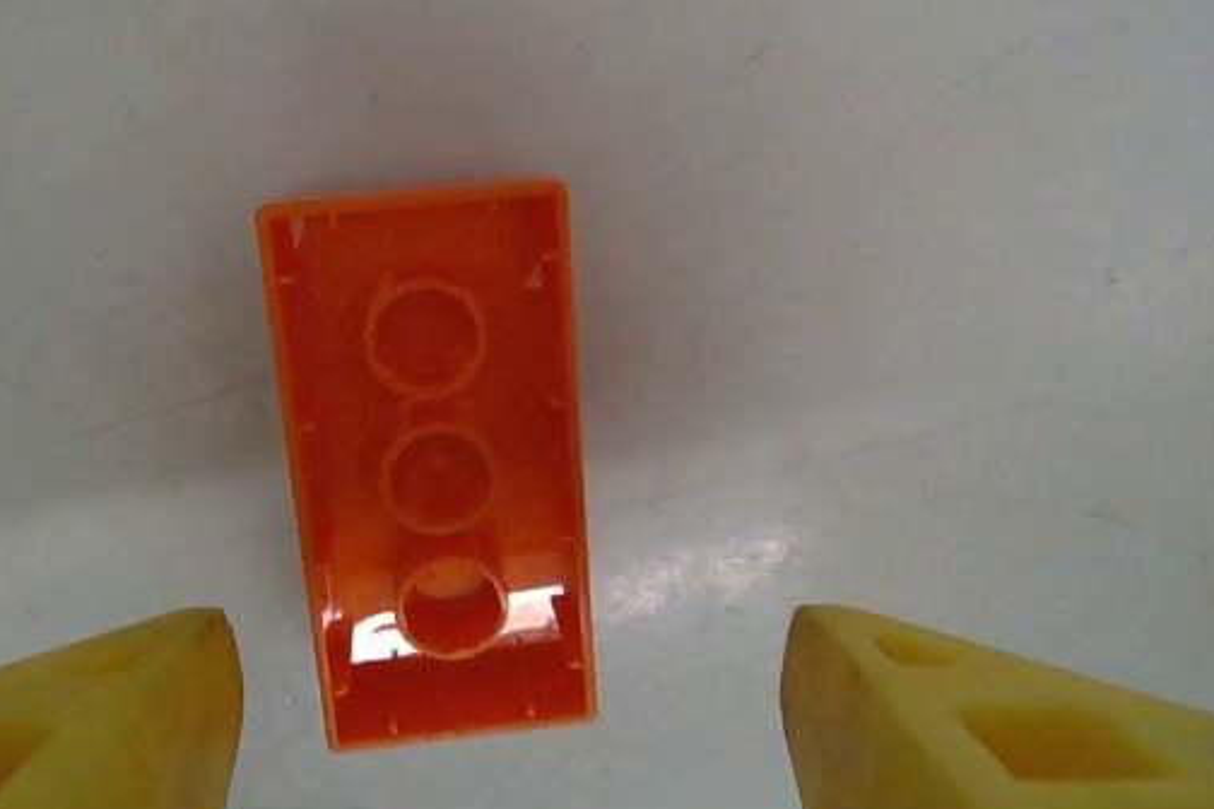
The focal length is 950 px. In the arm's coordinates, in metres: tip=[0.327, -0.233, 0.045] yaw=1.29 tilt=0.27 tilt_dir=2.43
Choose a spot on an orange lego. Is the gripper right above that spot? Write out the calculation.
Orange lego: pixel (434, 449)
Spot straight below the gripper: (495, 586)
Offset right in the image ≈ -0.006 m
Offset up in the image ≈ 0.017 m
Image right, in the arm's axes = (cos(yaw), sin(yaw)) = (cos(1.29), sin(1.29)) = (0.277, 0.961)
Image up, in the arm's axes = (-sin(yaw), cos(yaw)) = (-0.961, 0.277)
Move = offset right × image right + offset up × image up = -0.006 × (0.277, 0.961) + 0.017 × (-0.961, 0.277) = (-0.018, -0.001) m
New position = tip + move = (0.327, -0.233) + (-0.018, -0.001) = (0.309, -0.234) m
Distance to move = √((-0.018)² + (-0.001)²) = 0.018 m
Lined up (within 0.02 m)? 0.018 < 0.02, so yes
